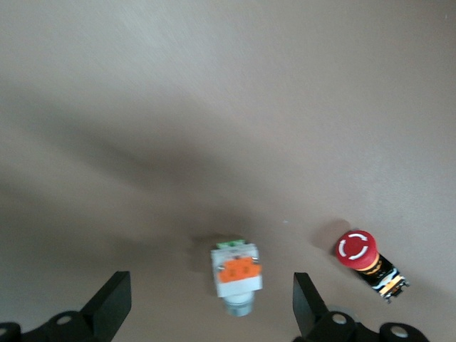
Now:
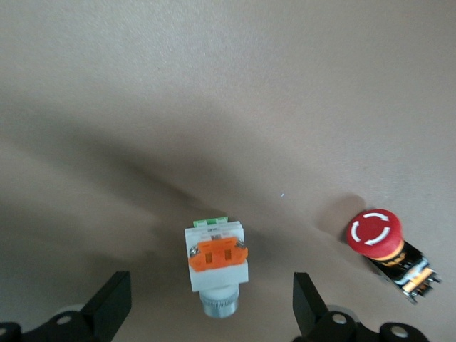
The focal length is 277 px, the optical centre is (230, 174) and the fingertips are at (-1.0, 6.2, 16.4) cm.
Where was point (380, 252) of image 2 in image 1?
[361, 264]
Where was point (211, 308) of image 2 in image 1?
[232, 309]
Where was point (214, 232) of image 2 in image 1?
[235, 253]
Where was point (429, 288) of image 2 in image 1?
[400, 291]
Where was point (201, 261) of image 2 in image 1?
[225, 275]
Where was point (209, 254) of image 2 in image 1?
[231, 270]
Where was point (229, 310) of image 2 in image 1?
[245, 310]
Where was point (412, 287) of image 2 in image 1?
[387, 291]
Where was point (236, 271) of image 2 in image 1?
[252, 282]
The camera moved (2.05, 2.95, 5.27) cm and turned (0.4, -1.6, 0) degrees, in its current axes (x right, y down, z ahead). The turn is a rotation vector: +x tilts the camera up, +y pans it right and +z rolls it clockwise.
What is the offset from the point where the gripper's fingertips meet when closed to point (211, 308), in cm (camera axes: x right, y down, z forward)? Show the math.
In image 1: (232, 309)
Lens distortion: small
Without the rotation = (232, 309) rotated by (-0.4, 1.6, 0) degrees = (240, 311)
Disparity in x = 240 - 211 = 29 px
Pixels from centre = 240 - 230 = 10 px
Depth = (focal length * move right - pixels from centre * move ahead) / disparity = (277 * 2.05 - 10 * 5.27) / 29 = (567.85 - 52.7) / 29 = 515.15 / 29 = 17.8 cm
Right of the camera = (x - centre x) * depth / focal length = (211 - 230) * 17.8 / 277 = -1.2 cm
Down from the camera = (y - centre y) * depth / focal length = (308 - 174) * 17.8 / 277 = 8.6 cm
Offset = (right, down, depth) - fingertips = (-1.2, 8.6, 17.8) - (-1.0, 6.2, 16.4) = (-0.2, 2.4, 1.4) cm
Would the fingertips close on that exact spot? no
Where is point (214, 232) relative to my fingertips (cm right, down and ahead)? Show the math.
In image 1: (235, 253)
Lens distortion: small
Without the rotation = (235, 253) rotated by (-0.4, 1.6, 0) degrees = (243, 255)
Disparity in x = 243 - 214 = 29 px
Pixels from centre = 243 - 230 = 13 px
Depth = (focal length * move right - pixels from centre * move ahead) / disparity = (277 * 2.05 - 13 * 5.27) / 29 = (567.85 - 68.51) / 29 = 499.34 / 29 = 17.2 cm
Right of the camera = (x - centre x) * depth / focal length = (214 - 230) * 17.2 / 277 = -1.0 cm
Down from the camera = (y - centre y) * depth / focal length = (232 - 174) * 17.2 / 277 = 3.6 cm
Offset = (right, down, depth) - fingertips = (-1.0, 3.6, 17.2) - (-1.0, 6.2, 16.4) = (0.0, -2.6, 0.8) cm
Would the fingertips close on that exact spot? no
